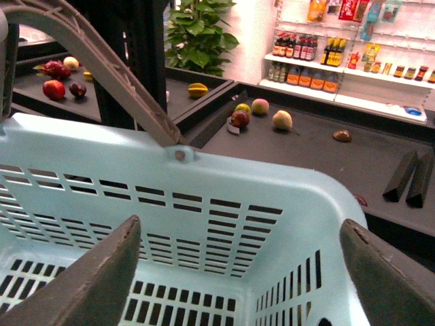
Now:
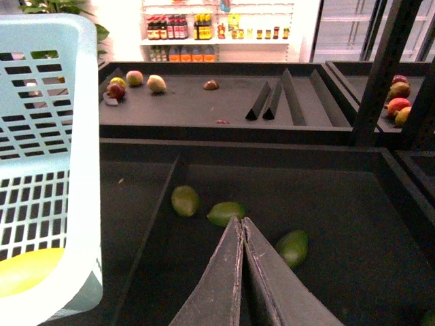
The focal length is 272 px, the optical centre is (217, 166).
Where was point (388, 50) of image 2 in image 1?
out of view
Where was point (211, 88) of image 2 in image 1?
[343, 140]
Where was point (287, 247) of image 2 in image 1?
out of view
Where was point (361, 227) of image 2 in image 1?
out of view
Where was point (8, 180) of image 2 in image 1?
[154, 283]
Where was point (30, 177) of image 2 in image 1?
[176, 287]
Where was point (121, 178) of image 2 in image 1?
hidden
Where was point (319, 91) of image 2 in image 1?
out of view
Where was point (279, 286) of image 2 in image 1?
on the gripper
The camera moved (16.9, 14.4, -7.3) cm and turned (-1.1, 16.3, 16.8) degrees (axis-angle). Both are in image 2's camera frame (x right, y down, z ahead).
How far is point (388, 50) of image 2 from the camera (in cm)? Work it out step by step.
Match in image 1: out of view, so can't triangulate
Depth by eye ~ 63.1 cm
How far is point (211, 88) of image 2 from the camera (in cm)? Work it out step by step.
Match in image 1: (343, 140)
Lens distortion: small
Without the rotation = (343, 140) rotated by (1.1, -16.3, -16.8) degrees = (247, 115)
Disparity in x = 247 - 211 = 36 px
Pixels from centre = 247 - 217 = 30 px
Depth = (focal length * move right - pixels from centre * move ahead) / disparity = (272 * 16.9 - 30 * (-7.3)) / 36 = (4596.8 - (-219)) / 36 = 4815.8 / 36 = 133.8 cm
